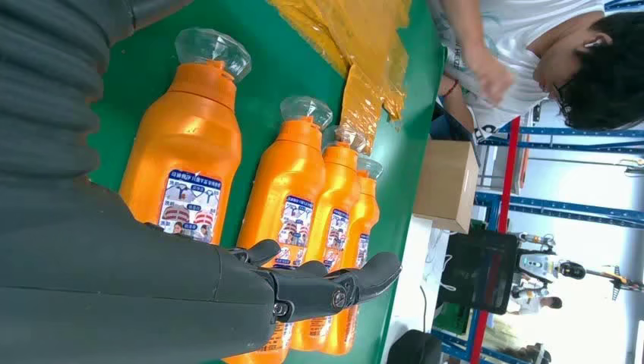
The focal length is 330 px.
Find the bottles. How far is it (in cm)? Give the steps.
Location: (186, 163)
Edges: (142, 118), (241, 144)
Size in the image = sqrt((241 - 142)**2 + (144 - 118)**2) = 102 px
Real size ~ 7.3 cm
Distance = focal length * real size / size in the image = 330 * 7.3 / 102 = 23.6 cm
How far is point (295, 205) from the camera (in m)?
0.35
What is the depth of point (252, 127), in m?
0.37
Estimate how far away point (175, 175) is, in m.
0.23
